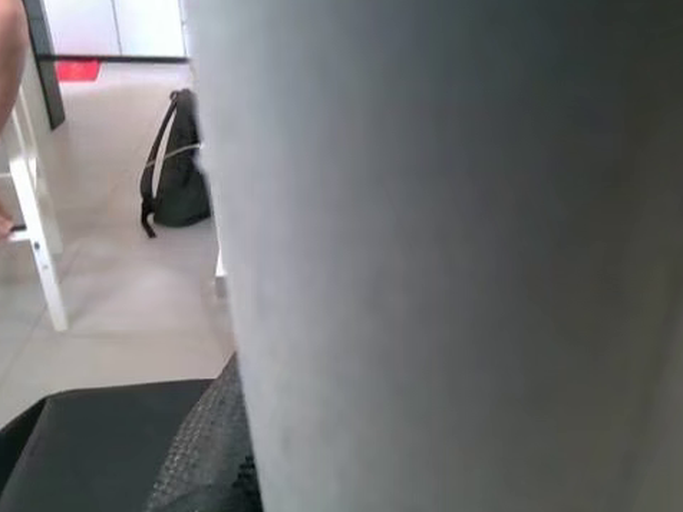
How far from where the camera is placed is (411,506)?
0.203 ft

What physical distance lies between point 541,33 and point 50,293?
142.0 centimetres

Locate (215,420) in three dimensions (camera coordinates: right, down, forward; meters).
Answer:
(-0.015, 0.020, 0.072)

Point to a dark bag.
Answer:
(178, 169)

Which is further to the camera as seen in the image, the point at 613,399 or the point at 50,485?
the point at 50,485

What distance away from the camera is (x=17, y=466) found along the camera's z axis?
0.818ft

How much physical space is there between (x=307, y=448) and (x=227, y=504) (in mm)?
11

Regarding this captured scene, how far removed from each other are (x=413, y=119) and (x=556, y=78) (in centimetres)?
1.2

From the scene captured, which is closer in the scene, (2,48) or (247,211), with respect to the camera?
(247,211)

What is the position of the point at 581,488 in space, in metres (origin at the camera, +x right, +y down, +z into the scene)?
(0.024, 0.023, 0.058)

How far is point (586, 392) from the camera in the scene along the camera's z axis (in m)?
0.053

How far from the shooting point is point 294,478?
0.217 ft

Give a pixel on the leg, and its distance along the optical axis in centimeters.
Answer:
(525,227), 4.8 centimeters

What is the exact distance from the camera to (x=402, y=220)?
0.050 m

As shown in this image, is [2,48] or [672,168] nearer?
[672,168]

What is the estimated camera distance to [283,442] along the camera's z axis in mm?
65

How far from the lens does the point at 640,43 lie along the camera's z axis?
42 mm

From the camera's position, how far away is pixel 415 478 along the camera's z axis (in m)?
0.060
